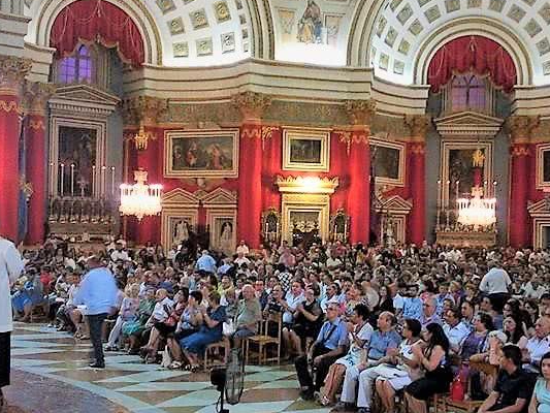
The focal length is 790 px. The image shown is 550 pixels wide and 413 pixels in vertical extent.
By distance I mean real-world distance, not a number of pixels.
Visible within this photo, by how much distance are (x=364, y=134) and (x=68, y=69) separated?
10530 millimetres

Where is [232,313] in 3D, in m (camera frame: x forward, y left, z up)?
(11.74, 0.62, -1.58)

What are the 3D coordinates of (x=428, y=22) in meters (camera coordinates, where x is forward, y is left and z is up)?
(30.12, -5.87, 7.03)

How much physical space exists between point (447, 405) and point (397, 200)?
69.5 feet

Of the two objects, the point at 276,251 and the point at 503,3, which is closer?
the point at 276,251

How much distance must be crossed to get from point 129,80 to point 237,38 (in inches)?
169

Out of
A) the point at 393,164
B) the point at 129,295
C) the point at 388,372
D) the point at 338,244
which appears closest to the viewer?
the point at 388,372

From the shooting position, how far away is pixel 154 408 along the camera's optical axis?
29.9ft

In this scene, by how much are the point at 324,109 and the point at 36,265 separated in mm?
11272

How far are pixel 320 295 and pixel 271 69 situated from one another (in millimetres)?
14109

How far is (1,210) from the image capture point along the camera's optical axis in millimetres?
20555

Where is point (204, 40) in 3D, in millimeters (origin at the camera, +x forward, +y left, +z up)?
(27491, 2412, 5710)

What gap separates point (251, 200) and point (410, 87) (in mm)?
8227

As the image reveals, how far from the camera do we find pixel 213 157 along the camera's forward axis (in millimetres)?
26754

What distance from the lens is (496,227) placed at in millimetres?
30404

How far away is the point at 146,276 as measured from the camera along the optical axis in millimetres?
15375

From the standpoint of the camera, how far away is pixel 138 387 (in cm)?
1021

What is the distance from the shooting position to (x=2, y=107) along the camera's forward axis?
67.9 ft

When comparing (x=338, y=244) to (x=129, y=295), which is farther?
(x=338, y=244)

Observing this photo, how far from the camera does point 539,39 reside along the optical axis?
29626 mm

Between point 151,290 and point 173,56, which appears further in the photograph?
point 173,56

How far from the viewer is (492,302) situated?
1191 centimetres

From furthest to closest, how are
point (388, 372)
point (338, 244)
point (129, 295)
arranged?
point (338, 244), point (129, 295), point (388, 372)
